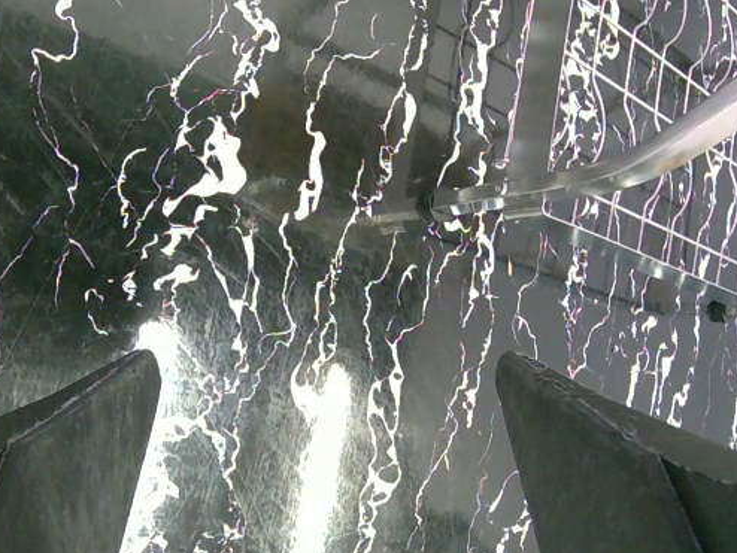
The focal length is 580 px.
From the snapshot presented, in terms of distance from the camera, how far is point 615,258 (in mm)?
493

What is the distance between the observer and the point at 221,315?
301 millimetres

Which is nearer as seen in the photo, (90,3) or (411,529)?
(90,3)

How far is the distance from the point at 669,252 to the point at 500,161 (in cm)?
22.4

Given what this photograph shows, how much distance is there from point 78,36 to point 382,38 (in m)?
0.18

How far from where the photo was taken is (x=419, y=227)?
37.6 centimetres

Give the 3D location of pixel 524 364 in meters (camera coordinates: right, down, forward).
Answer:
(0.036, 0.020, 0.135)

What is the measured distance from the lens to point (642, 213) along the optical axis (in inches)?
20.27

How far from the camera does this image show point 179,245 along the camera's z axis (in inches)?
11.39

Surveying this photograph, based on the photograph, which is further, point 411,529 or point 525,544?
point 525,544

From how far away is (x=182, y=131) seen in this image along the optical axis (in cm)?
29.0

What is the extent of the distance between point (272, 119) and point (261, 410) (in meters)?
0.16

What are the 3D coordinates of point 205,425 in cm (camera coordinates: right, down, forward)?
(-8.5, 7.8, 29.7)

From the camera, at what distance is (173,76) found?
288 millimetres

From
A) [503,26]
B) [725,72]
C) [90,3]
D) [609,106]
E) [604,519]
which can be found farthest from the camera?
[725,72]

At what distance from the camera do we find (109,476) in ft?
0.37

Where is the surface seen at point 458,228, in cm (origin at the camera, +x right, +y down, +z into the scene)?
(6.0, -3.2, 39.5)

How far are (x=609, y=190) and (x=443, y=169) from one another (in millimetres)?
126

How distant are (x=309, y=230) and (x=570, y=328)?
24.0 cm

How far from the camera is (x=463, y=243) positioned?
0.40 metres

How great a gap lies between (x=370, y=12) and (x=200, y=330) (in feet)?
0.71

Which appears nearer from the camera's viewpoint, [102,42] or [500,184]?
[102,42]

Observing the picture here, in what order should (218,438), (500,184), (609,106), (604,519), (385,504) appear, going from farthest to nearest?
(609,106) > (385,504) > (500,184) > (218,438) > (604,519)
